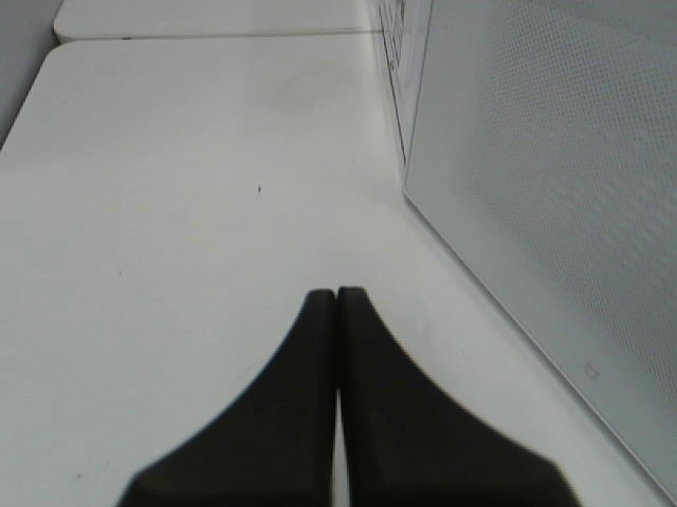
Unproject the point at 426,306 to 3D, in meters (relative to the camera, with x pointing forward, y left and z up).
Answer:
(0.356, -0.062, -0.052)

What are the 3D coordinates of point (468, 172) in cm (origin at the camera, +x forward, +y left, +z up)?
(32.1, -8.1, 3.5)

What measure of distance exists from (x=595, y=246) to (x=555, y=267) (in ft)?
0.110

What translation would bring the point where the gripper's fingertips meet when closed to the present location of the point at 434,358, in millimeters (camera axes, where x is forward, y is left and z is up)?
(211, -62, -50)

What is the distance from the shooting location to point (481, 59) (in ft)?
0.896

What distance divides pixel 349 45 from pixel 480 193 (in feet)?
0.996

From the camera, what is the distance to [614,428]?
0.296 meters

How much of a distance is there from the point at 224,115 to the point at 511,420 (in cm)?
35.1

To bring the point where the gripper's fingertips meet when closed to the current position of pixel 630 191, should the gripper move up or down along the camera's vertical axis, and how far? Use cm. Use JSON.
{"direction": "up", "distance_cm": 4.8}

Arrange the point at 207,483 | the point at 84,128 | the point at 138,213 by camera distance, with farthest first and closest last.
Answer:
the point at 84,128 > the point at 138,213 > the point at 207,483

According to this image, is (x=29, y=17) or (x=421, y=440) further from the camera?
(x=29, y=17)

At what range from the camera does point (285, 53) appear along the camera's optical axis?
1.800ft

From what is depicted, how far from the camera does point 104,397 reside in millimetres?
320

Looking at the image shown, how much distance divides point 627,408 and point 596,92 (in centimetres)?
16.7

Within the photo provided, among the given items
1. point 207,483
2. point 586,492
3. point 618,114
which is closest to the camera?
point 207,483

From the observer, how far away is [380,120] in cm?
47.9

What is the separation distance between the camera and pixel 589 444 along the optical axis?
0.974 feet

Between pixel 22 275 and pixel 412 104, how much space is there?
303mm

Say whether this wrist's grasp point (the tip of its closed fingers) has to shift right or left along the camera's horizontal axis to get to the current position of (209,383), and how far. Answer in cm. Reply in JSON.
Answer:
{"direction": "left", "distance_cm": 7.8}

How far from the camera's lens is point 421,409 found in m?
0.073

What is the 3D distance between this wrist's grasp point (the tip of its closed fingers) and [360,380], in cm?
4.0

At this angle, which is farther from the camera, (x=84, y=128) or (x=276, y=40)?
(x=276, y=40)

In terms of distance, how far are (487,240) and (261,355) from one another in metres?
0.161

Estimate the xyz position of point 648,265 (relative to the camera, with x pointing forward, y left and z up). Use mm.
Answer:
(229, -136, -15)

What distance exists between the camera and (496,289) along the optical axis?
34.8 centimetres

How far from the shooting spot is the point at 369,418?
0.070 metres

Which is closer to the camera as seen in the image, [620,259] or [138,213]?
[620,259]
